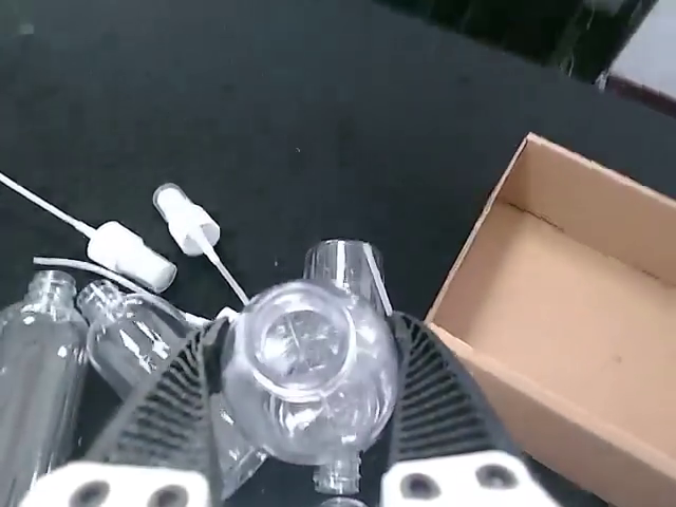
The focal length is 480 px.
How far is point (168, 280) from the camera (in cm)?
24.1
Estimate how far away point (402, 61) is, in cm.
36.1
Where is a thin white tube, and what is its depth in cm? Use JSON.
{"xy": [74, 224], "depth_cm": 25.9}
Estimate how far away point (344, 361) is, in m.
0.110
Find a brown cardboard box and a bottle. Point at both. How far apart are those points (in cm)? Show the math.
Brown cardboard box: at (555, 305), depth: about 26.7 cm
Bottle: at (311, 369), depth: about 11.0 cm
Offset in the image plane: about 12.8 cm
Depth offset = 26.7 - 11.0 = 15.7 cm
Distance = sqrt(offset in the image plane^2 + depth offset^2) = sqrt(12.8^2 + 15.7^2) = 20.3 cm
